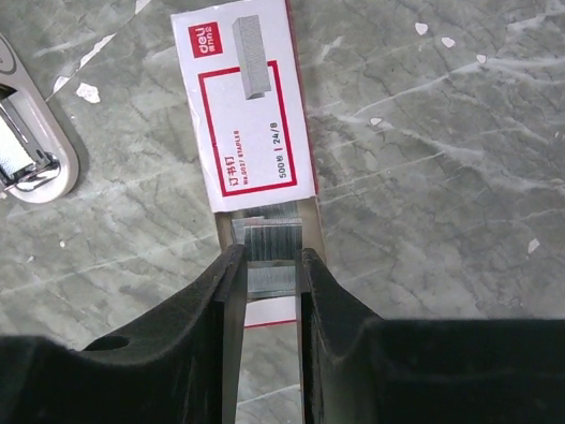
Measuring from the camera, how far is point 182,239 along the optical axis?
0.183m

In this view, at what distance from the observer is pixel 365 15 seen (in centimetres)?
15.9

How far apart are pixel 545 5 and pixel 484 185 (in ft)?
0.214

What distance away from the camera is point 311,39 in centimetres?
16.2

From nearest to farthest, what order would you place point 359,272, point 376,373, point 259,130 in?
1. point 376,373
2. point 259,130
3. point 359,272

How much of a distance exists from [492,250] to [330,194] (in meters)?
0.067

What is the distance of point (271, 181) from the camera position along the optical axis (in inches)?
6.41

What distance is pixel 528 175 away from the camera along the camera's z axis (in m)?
0.172

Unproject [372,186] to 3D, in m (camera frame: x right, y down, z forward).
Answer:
(0.034, -0.010, 0.175)

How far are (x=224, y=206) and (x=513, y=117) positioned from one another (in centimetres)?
11.0

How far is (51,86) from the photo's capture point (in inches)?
6.66

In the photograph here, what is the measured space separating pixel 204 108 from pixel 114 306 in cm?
9.1

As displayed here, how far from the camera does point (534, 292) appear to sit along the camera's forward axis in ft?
0.603

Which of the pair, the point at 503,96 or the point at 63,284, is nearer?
the point at 503,96

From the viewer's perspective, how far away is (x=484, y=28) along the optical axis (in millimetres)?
159

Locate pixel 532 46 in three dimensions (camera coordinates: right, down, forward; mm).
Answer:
(88, -58, 160)

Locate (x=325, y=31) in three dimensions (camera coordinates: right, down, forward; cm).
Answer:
(1.5, -6.3, 16.1)

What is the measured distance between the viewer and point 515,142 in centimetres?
16.9

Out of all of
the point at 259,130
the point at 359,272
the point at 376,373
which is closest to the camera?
the point at 376,373

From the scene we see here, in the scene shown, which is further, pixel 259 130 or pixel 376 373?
pixel 259 130

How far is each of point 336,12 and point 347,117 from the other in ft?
0.120

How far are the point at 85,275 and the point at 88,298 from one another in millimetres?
10

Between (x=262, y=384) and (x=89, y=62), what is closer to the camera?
(x=89, y=62)
